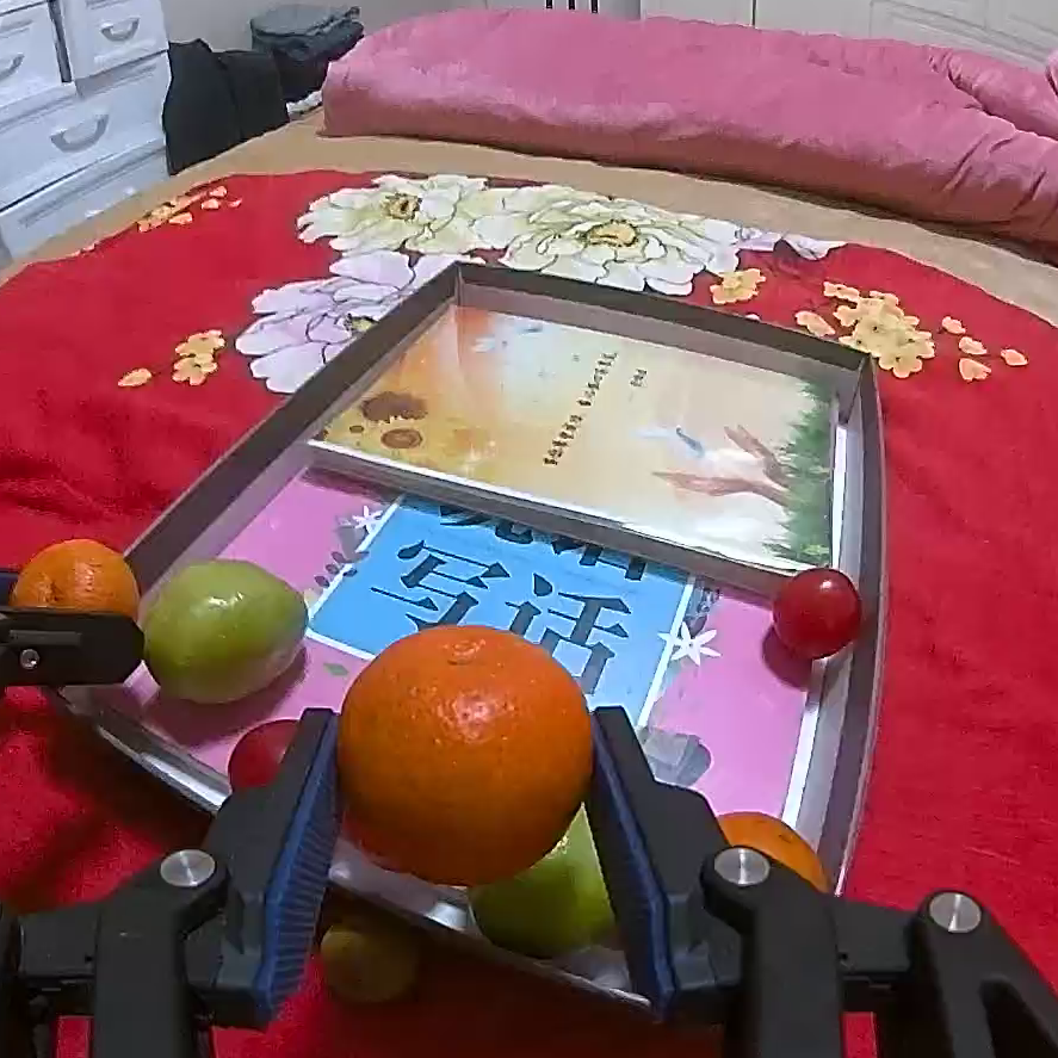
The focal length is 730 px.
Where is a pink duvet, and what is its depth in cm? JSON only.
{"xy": [1009, 164], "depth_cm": 47.9}
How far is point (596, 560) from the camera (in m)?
0.256
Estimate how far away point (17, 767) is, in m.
0.197
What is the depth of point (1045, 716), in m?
0.186
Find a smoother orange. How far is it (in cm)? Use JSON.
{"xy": [465, 740], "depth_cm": 9.9}
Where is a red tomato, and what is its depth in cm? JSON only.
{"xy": [817, 606], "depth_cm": 21.0}
